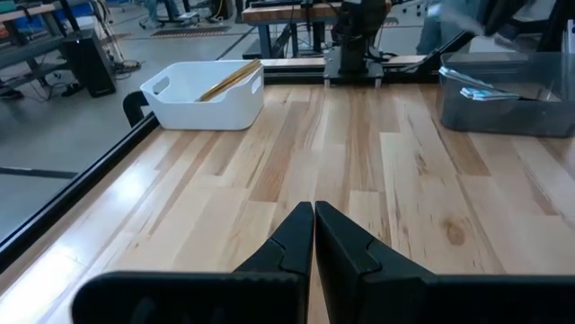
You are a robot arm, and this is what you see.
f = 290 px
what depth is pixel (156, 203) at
I'd say 0.379 m.
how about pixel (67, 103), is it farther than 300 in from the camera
No
